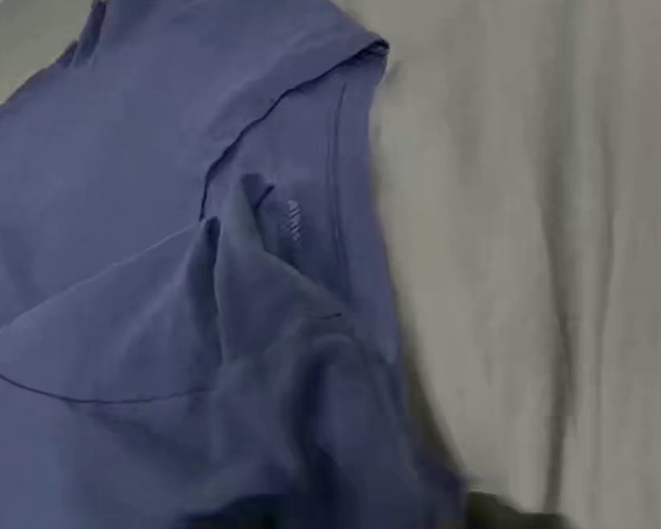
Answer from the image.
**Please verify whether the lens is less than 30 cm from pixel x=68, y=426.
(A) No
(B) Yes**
B

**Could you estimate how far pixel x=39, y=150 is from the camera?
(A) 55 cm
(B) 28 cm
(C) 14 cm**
B

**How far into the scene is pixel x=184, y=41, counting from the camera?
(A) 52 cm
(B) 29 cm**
B

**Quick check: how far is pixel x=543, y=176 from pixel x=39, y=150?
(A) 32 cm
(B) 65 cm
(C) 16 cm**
A

